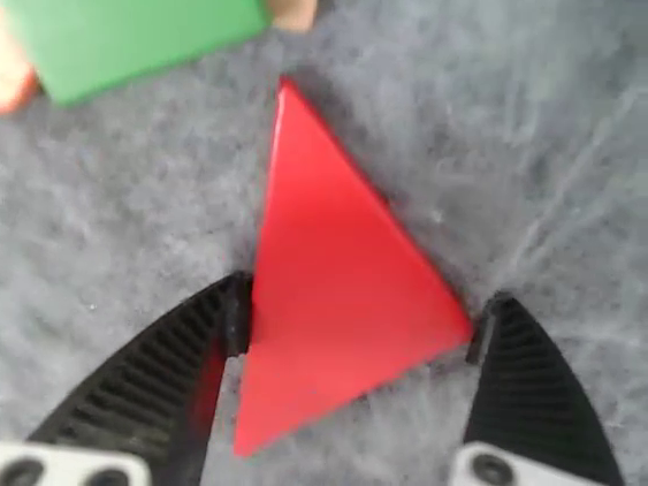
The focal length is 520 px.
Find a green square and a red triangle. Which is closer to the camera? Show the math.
Green square: pixel (109, 8), depth ≈ 7.6 cm
Red triangle: pixel (355, 308), depth ≈ 11.1 cm
Compare the depths: 7.6 < 11.1
Answer: green square
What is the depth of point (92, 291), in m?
0.12
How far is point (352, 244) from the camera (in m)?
0.10
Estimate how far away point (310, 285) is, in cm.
10.9
